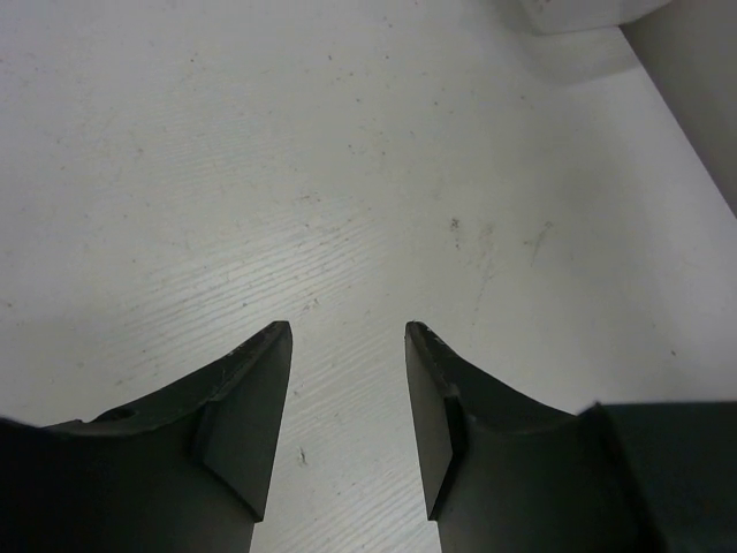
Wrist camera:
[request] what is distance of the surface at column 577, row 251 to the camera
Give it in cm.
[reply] It's roughly 38.8 cm from the lens.
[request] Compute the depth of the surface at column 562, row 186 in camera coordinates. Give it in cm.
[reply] Approximately 40.6 cm.
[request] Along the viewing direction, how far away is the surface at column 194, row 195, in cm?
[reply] I'd estimate 26.9 cm.
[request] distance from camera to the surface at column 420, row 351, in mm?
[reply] Estimated at 115 mm.
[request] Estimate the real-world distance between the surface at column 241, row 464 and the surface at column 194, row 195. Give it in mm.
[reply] Just about 210 mm.
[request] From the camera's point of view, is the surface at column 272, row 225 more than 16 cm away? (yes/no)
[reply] yes
